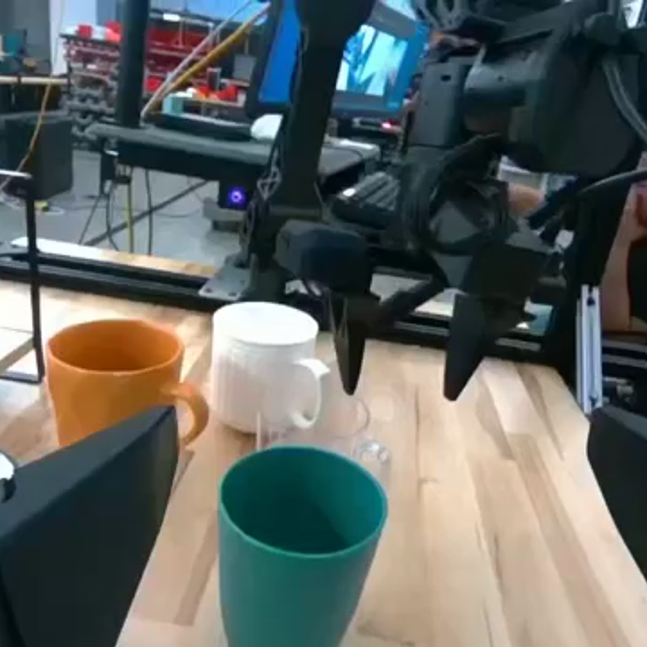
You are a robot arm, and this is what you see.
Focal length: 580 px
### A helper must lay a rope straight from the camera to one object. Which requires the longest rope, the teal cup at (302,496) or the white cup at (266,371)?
The white cup.

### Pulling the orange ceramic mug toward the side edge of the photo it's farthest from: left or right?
Right.

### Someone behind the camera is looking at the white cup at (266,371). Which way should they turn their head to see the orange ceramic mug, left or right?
Left.

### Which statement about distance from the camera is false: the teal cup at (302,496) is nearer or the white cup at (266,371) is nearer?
The white cup is nearer.

